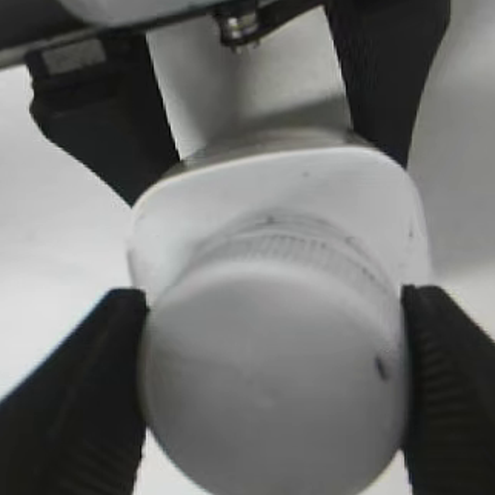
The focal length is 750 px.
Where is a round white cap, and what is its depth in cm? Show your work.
Position in the image: (271, 405)
Edges: (140, 364), (406, 364)
Apparent span = 406 - 140 = 266 px
Actual span ≈ 3.4 cm
Distance = focal length · actual span / apparent span = 750 · 3.4 / 266 = 9.6 cm
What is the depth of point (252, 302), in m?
0.093
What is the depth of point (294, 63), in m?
0.226
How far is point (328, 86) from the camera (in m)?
0.226
